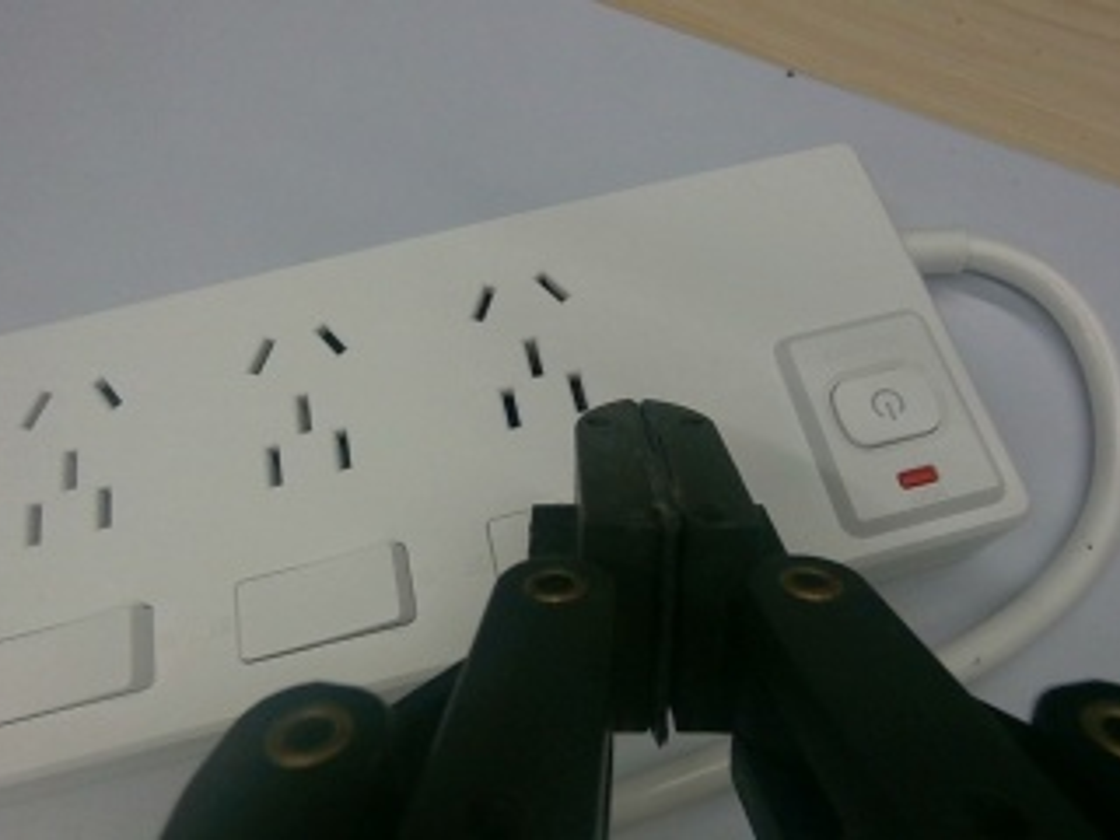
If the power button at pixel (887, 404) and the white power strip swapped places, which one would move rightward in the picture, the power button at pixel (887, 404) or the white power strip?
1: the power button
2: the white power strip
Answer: 2
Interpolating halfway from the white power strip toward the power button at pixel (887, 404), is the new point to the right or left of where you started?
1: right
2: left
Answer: 1
